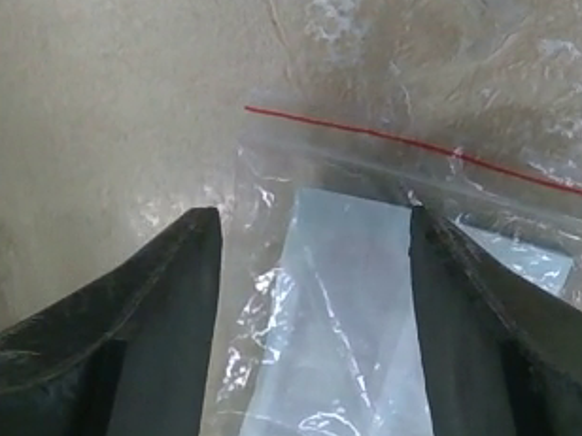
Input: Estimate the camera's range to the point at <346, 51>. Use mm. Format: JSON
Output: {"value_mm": 169}
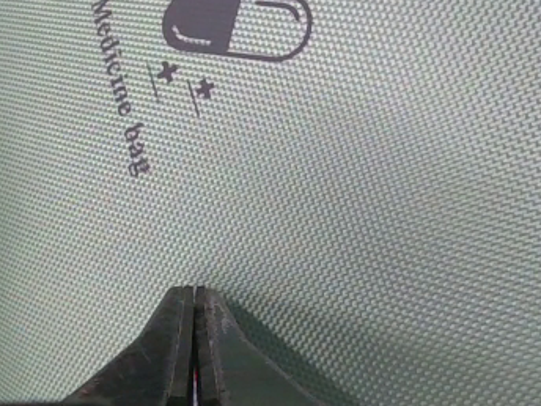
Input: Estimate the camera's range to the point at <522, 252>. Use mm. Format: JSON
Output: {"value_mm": 130}
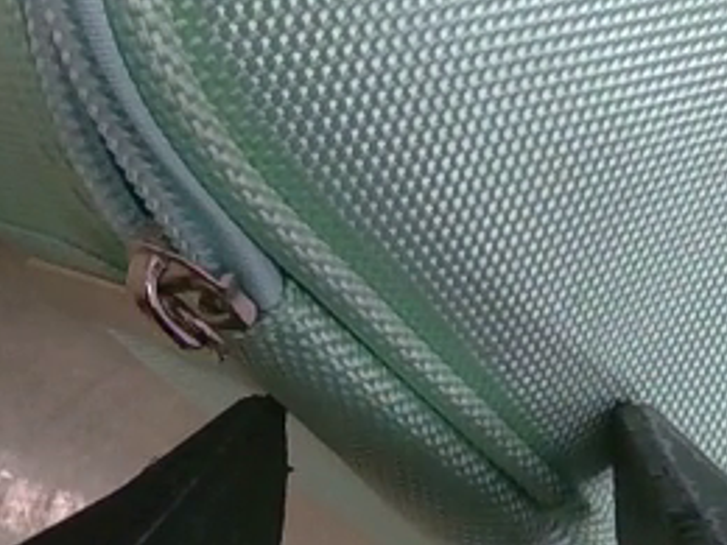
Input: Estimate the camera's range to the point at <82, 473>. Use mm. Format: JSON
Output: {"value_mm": 197}
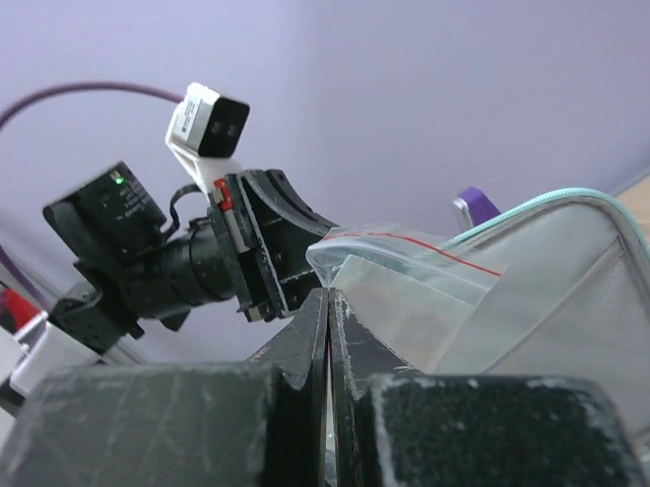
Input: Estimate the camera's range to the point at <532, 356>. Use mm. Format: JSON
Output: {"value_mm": 269}
